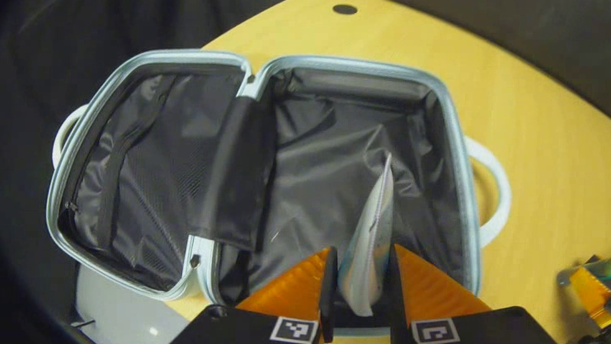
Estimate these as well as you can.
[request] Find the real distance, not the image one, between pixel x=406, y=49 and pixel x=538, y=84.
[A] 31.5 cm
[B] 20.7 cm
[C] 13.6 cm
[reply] A
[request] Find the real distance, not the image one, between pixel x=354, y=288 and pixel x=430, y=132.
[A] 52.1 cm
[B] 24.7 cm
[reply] B
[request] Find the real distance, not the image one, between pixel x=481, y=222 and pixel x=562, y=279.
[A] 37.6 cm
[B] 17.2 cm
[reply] B
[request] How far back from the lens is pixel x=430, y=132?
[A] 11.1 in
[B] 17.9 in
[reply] A
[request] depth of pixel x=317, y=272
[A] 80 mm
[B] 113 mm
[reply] B
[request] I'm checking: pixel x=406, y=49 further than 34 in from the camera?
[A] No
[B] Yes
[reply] A
